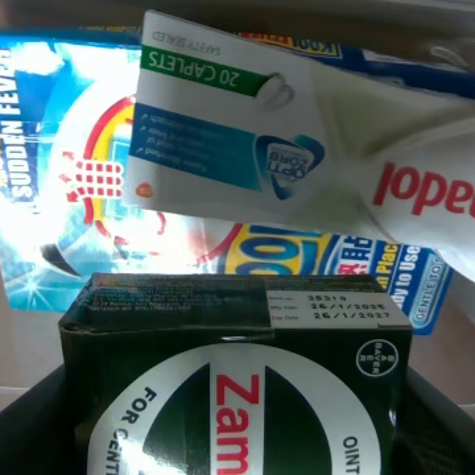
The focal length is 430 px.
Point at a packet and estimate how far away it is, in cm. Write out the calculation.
Position in the image: (298, 145)
Edges: (323, 231), (366, 79)
Span in pixels = sqrt((366 - 323)^2 + (231 - 79)^2) = 158 px
Real span ≈ 4.2 cm
Distance = focal length * real span / span in pixels = 430 * 4.2 / 158 = 11.4 cm
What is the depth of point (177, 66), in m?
0.10
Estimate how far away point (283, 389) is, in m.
0.07
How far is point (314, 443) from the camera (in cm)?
7.5
